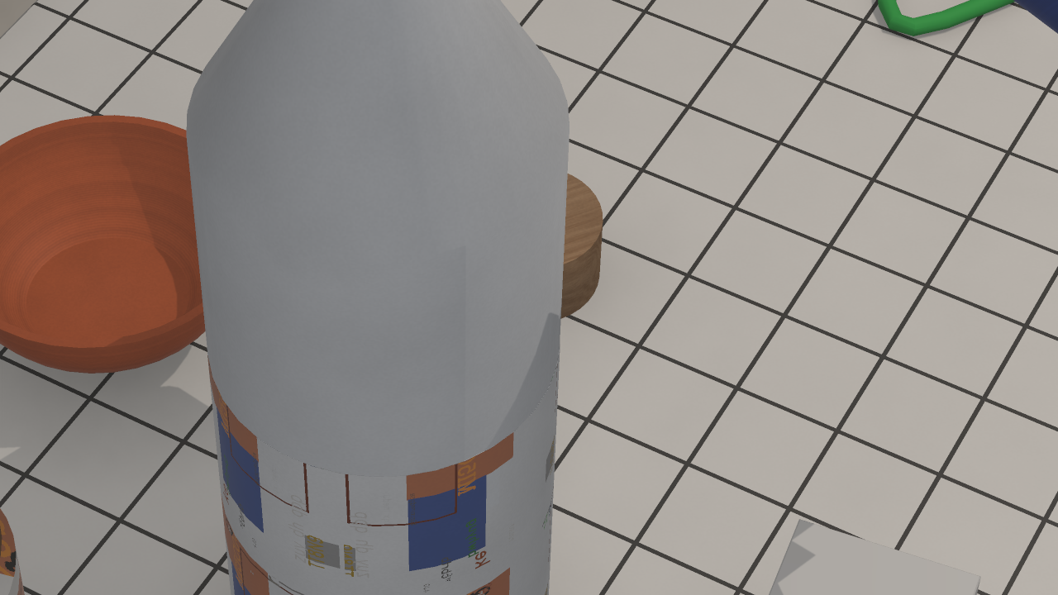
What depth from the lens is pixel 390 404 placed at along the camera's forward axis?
0.669 metres

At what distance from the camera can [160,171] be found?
0.938 meters

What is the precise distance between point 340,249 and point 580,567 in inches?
10.10

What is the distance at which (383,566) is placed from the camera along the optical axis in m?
0.717

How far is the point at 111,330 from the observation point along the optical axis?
916mm

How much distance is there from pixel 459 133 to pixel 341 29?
0.116 ft

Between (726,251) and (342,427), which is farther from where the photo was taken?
(726,251)

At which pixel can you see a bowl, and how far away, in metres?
(98, 245), 0.940 metres

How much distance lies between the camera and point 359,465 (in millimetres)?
687

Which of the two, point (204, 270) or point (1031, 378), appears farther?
point (1031, 378)

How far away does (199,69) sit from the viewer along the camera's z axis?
3.283ft

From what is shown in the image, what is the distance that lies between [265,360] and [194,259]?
267 millimetres

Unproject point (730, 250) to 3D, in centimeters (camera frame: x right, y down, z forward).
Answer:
(6.7, -1.5, 95.0)

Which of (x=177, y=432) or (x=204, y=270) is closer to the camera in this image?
(x=204, y=270)

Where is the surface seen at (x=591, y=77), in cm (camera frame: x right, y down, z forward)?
(2.2, -7.7, 100.2)

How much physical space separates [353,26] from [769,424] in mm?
325

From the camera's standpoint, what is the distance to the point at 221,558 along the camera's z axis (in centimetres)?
86.3

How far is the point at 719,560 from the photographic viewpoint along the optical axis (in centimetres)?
86.7
